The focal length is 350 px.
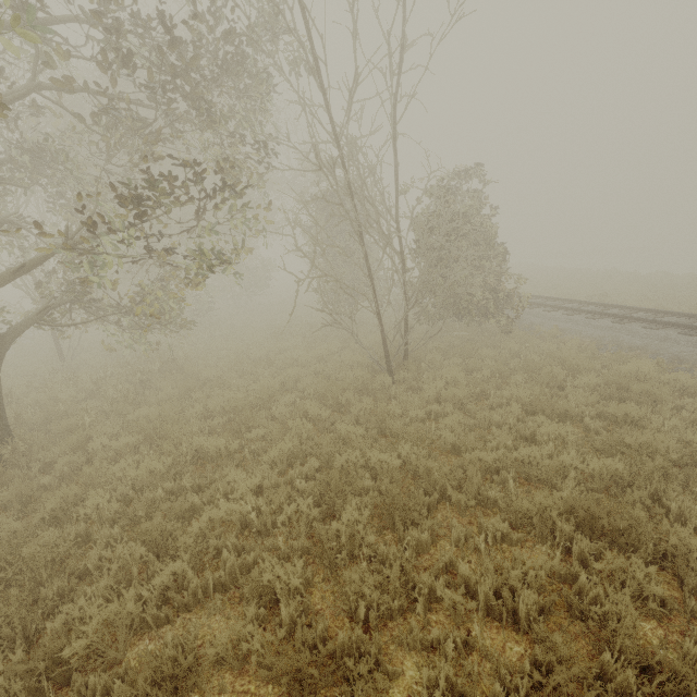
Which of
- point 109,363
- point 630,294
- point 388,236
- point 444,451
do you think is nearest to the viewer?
point 444,451

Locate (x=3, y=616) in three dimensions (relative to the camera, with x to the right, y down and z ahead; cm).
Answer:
(-342, 266, 345)

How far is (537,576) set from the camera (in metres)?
3.61

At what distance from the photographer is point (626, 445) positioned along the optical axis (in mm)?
5676

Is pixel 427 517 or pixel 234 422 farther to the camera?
pixel 234 422

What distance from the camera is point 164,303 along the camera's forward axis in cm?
923

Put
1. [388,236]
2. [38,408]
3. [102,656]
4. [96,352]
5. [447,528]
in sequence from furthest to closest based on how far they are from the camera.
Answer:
[96,352]
[38,408]
[388,236]
[447,528]
[102,656]

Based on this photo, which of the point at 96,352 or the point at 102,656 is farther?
the point at 96,352

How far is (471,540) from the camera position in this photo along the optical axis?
4.33m

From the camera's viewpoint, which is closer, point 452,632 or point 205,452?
point 452,632

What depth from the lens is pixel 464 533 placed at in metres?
4.48

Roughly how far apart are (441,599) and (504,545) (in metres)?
1.20

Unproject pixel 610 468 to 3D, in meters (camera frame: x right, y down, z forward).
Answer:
(4.01, 1.84, 5.34)

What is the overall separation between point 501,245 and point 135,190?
460 inches

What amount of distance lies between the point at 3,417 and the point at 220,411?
13.1 ft

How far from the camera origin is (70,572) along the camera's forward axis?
14.2 ft

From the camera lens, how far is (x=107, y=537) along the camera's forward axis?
4770 millimetres

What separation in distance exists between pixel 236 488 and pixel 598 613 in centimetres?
470

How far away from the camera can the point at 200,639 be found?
11.9 ft

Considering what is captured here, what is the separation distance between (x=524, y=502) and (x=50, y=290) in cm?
1195

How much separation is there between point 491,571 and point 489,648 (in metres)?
0.71

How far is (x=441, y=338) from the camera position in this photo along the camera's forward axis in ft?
43.7

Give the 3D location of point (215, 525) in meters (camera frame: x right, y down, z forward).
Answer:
(-1.81, 2.40, 4.72)
